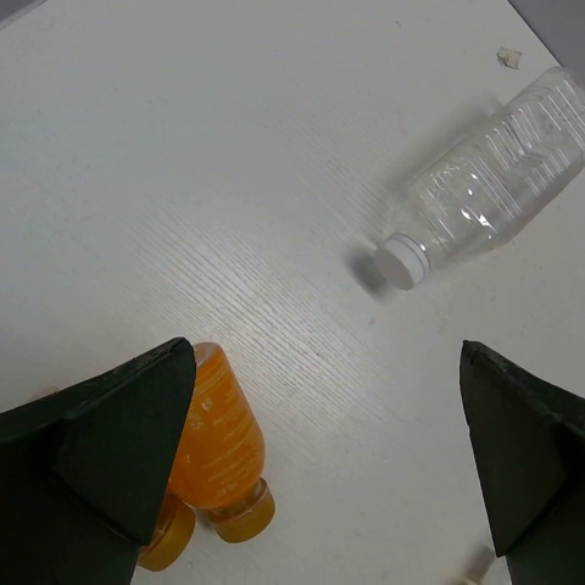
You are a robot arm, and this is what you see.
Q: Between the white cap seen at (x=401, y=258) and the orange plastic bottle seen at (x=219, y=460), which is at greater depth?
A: white cap
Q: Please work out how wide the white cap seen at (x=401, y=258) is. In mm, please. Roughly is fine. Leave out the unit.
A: 38
